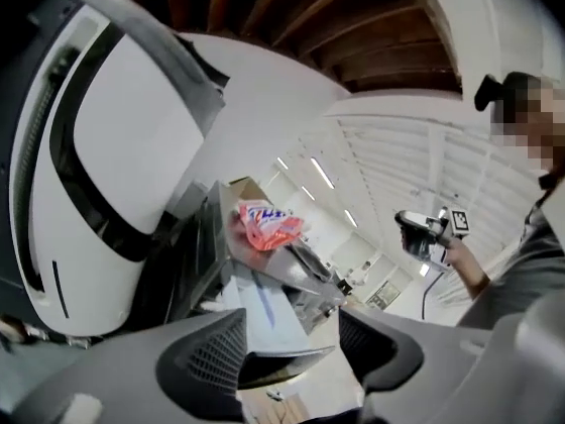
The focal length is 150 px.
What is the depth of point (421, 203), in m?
1.78
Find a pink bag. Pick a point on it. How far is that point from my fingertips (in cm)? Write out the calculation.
Where the fingertips would meet: at (298, 304), depth ≈ 11.0 cm
Pink bag: at (271, 227), depth ≈ 38.6 cm
Forward = object depth - fingertip depth = 38.6 - 11.0 = 27.6 cm
Right of the fingertips ≈ -4.9 cm
Down from the fingertips ≈ -7.2 cm
Total distance = sqrt(forward^2 + right^2 + down^2) = sqrt(27.6^2 + (-4.9)^2 + (-7.2)^2) = 28.9 cm
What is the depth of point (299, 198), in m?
6.84
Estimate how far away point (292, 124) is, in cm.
138.5
